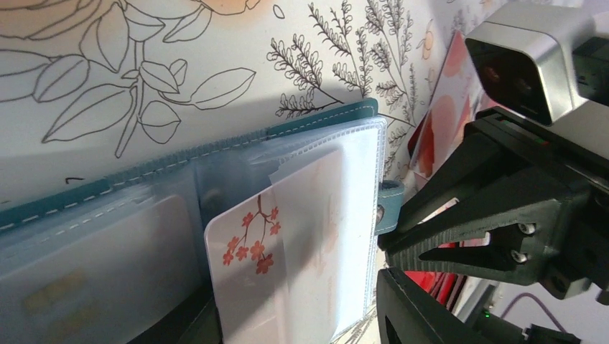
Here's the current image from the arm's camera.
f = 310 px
**Q: fingertip offset to the blossom-printed white card located at (271, 239) in gripper frame?**
left: 0.011 m; up: 0.017 m; back: 0.001 m

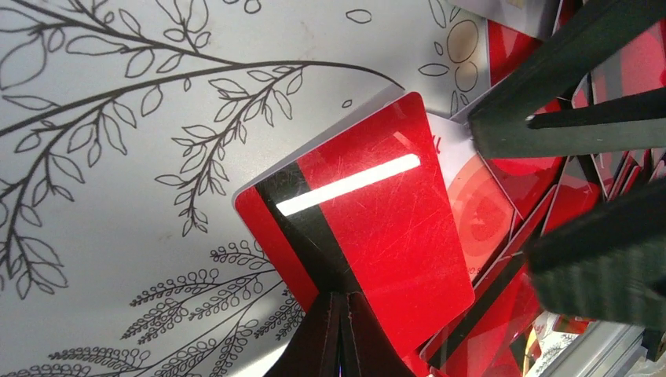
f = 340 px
**Q: fingertip offset to the pale VIP card located at (481, 207) in gripper frame?
Options: left: 0.048 m; up: 0.016 m; forward: 0.031 m | right: 0.048 m; up: 0.016 m; forward: 0.031 m**
right: 0.048 m; up: 0.016 m; forward: 0.031 m

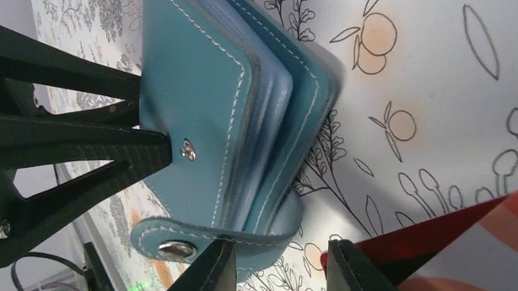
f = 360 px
**Q: fingertip offset to the card holder located at (239, 90) in gripper frame?
Options: left: 0.012 m; up: 0.042 m; forward: 0.011 m | left: 0.012 m; down: 0.042 m; forward: 0.011 m**
left: 0.012 m; up: 0.042 m; forward: 0.011 m

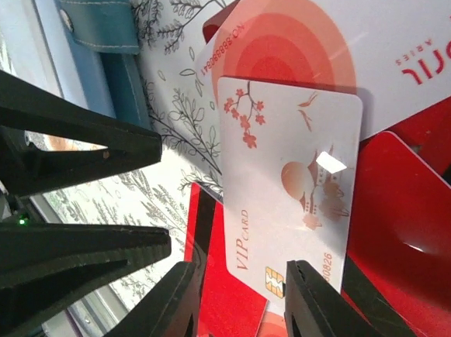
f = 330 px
**Q: fingertip offset to the pale VIP card located at (289, 129) in gripper frame?
Options: right: 0.013 m; up: 0.036 m; forward: 0.024 m | right: 0.013 m; down: 0.036 m; forward: 0.024 m**
right: 0.013 m; up: 0.036 m; forward: 0.024 m

